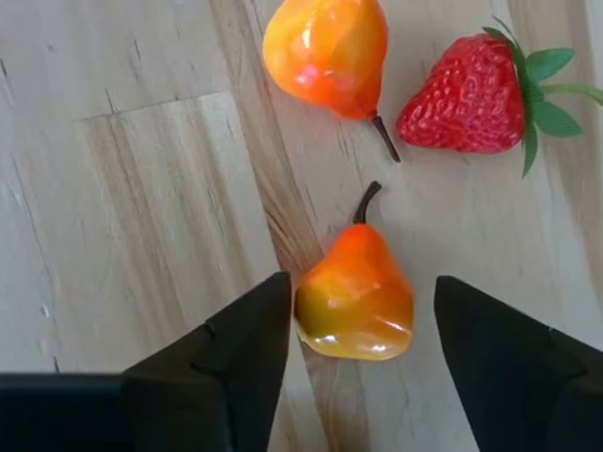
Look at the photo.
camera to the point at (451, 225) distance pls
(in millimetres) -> About 125 mm
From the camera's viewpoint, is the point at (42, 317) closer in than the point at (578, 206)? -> Yes
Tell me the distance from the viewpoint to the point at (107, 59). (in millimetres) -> About 113 mm
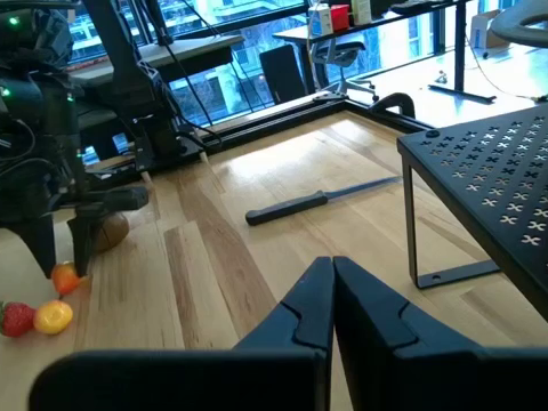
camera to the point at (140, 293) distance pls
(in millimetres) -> About 402 mm
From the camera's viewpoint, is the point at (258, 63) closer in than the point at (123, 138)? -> No
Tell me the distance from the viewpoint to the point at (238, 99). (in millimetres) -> About 3614 mm
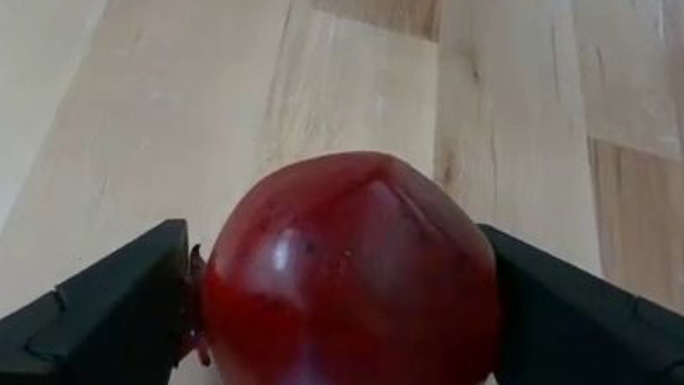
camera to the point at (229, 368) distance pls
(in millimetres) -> About 82 mm
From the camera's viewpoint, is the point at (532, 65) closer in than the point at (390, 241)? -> No
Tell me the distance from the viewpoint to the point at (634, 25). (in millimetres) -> About 192 mm
